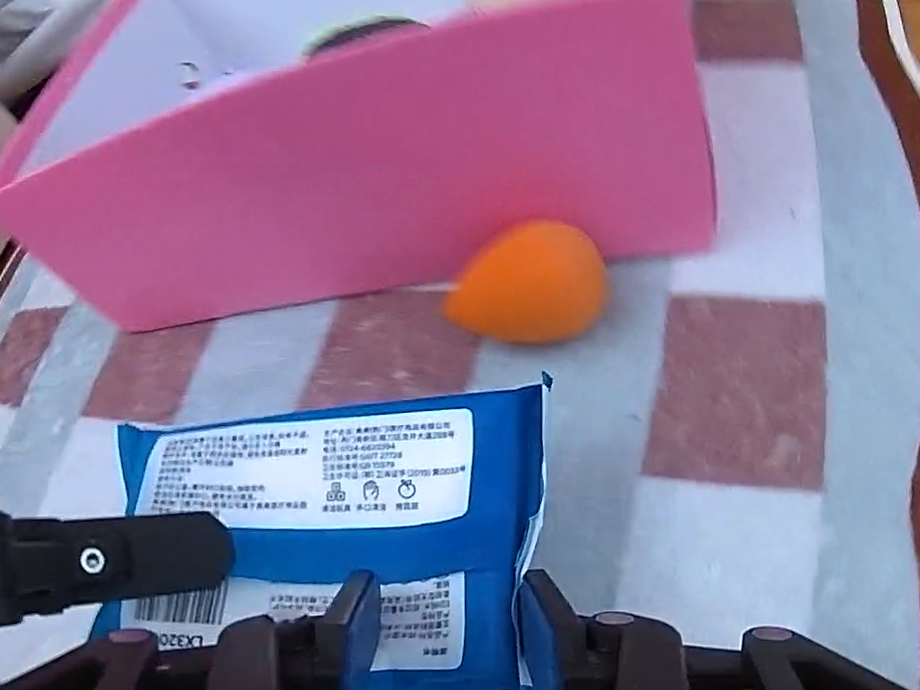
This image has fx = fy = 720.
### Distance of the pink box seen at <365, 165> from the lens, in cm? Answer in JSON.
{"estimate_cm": 21.5}

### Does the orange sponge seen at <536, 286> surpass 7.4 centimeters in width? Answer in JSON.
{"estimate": false}

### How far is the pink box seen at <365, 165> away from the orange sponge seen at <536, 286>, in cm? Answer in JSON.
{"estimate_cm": 6.7}

